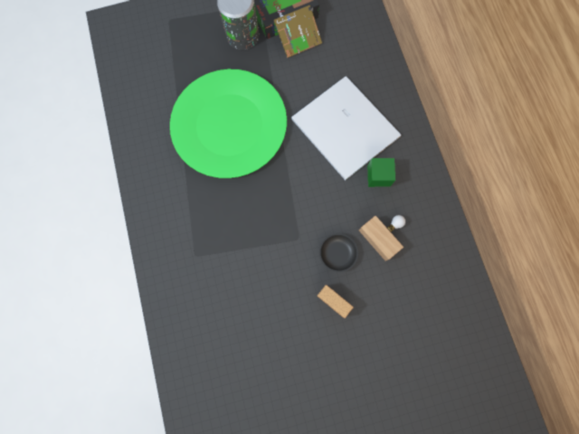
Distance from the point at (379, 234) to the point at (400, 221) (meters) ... 0.053
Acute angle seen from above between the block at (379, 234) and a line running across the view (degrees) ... 51
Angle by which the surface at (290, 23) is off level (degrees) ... 33
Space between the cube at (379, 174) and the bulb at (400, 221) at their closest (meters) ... 0.064
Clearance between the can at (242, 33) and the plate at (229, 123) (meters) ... 0.058
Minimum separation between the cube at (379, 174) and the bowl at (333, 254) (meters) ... 0.116
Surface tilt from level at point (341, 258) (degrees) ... 1
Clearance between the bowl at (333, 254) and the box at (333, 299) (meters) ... 0.031
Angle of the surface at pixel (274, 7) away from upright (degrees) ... 90
